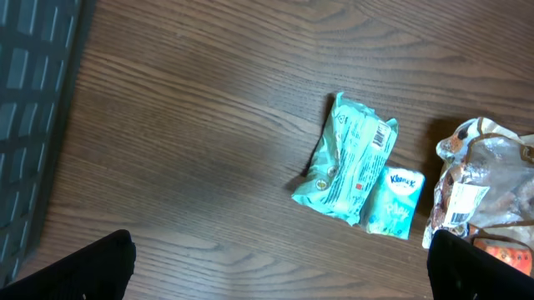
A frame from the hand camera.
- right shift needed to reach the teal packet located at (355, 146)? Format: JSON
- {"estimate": true}
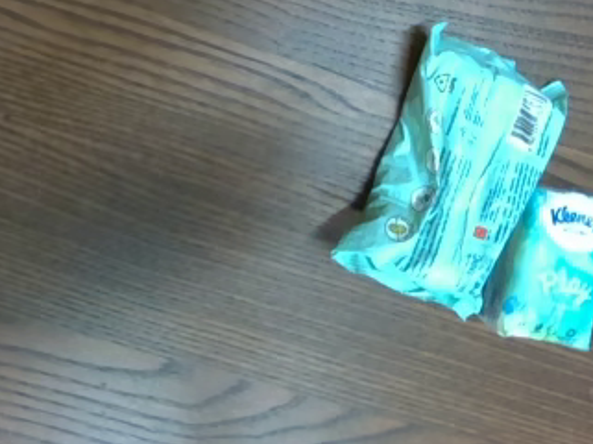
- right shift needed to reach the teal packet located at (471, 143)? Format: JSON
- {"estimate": true}
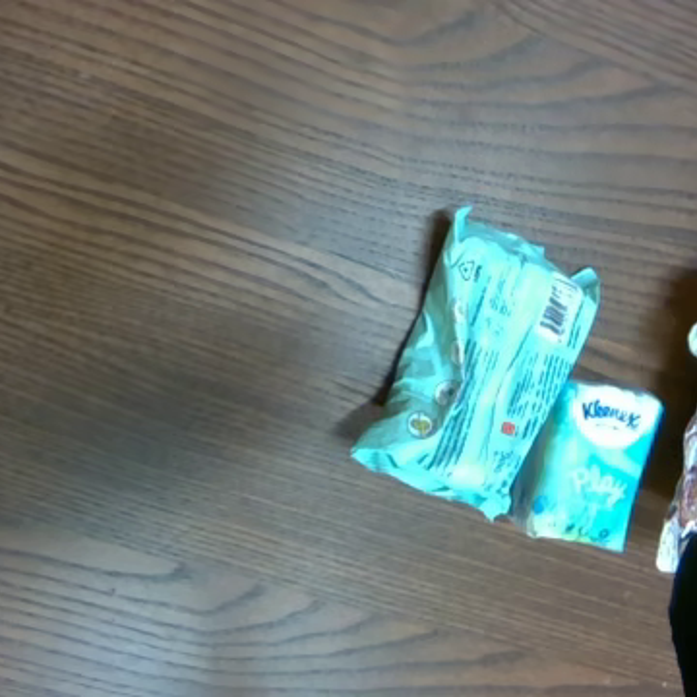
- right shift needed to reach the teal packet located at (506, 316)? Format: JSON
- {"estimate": true}
